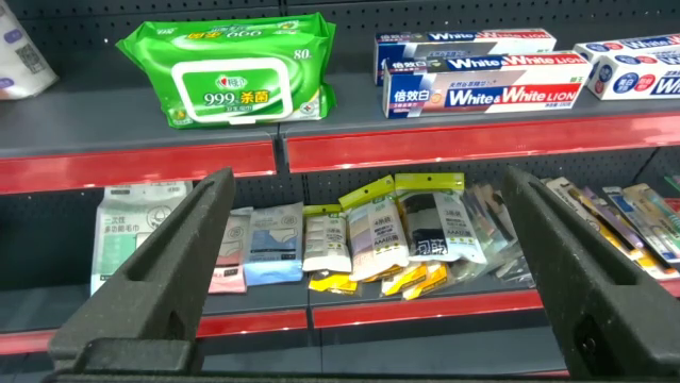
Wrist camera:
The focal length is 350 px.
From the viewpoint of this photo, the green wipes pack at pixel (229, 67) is 13.9 in away.
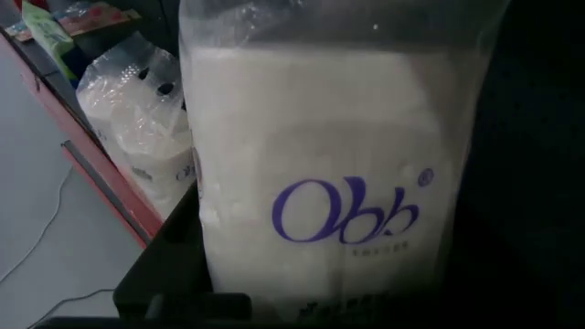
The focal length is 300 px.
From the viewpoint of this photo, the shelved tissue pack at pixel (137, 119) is 11.1 in away.
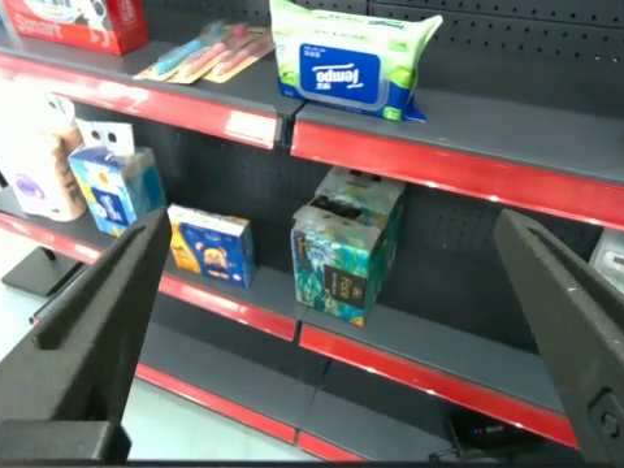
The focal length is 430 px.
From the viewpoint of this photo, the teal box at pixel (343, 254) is 24.4 in away.
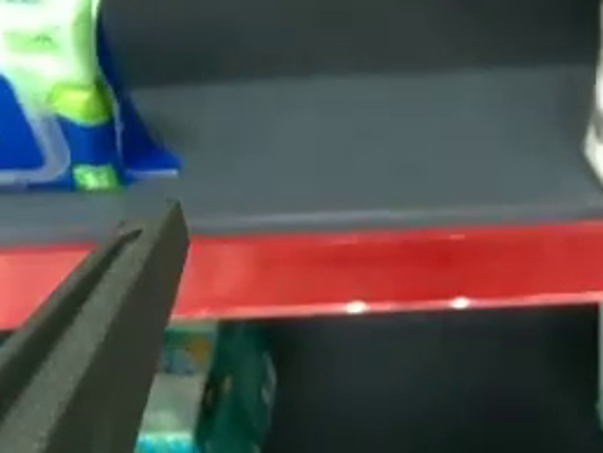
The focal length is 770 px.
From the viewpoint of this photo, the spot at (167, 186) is 15.3 in away.
